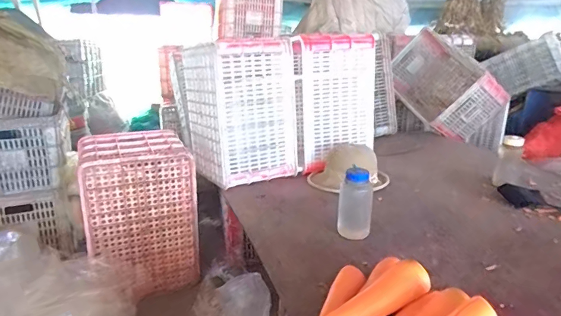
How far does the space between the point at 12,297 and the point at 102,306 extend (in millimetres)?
229

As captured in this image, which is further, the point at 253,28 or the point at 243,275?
the point at 253,28

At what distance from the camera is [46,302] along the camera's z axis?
41.82 inches

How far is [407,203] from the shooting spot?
1194 millimetres

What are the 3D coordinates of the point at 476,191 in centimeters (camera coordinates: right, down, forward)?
(60.2, 10.2, 124.8)

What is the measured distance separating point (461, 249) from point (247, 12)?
5.157ft

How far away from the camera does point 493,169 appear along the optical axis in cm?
135.0

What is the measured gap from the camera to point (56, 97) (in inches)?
54.74

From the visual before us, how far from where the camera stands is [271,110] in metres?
1.35

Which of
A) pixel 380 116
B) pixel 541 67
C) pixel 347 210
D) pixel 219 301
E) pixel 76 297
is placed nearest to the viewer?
pixel 347 210

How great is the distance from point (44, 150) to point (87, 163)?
38.2 cm

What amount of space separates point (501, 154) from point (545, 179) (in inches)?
6.54

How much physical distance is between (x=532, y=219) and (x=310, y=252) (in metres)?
0.64

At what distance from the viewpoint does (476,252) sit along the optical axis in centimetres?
94.1

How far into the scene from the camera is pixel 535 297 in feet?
2.65

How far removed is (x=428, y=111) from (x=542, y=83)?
872mm

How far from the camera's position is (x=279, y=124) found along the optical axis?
4.499 feet

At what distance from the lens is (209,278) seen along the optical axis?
1356 mm

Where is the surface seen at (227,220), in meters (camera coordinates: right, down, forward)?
(-0.196, 0.228, 1.442)

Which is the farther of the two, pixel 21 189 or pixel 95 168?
pixel 21 189

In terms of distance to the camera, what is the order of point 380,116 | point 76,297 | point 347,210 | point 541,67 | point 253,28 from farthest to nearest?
point 541,67 → point 253,28 → point 380,116 → point 76,297 → point 347,210

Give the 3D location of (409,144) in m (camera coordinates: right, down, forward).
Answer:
(0.568, -0.061, 1.779)
